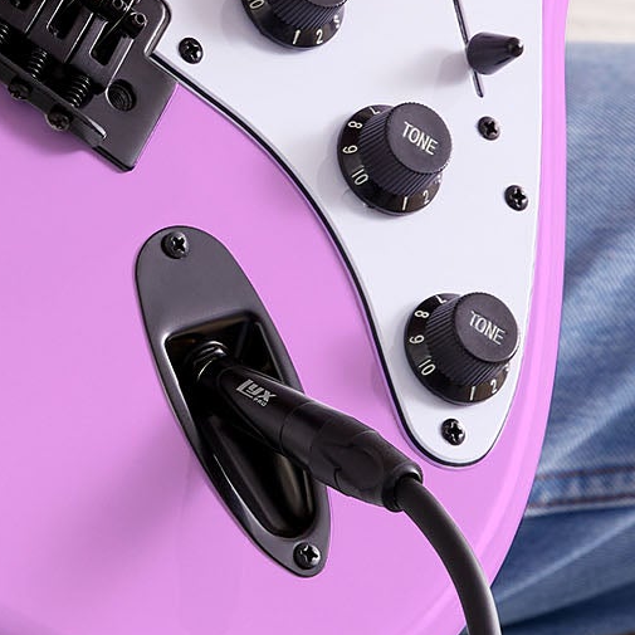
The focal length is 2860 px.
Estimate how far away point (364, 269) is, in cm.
62.1
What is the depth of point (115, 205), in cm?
60.2
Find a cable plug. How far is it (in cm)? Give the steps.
Pixel: (309, 433)
Opposite edges: (199, 362), (406, 493)
Size in the image = √((406 - 199)² + (493 - 362)²) = 245 px
Real size ≈ 4.9 cm
Depth = focal length · real size / size in the image = 2860 · 4.9 / 245 = 57.2 cm
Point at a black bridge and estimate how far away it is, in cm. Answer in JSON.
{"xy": [22, 8], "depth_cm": 60.3}
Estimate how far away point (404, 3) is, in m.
0.648
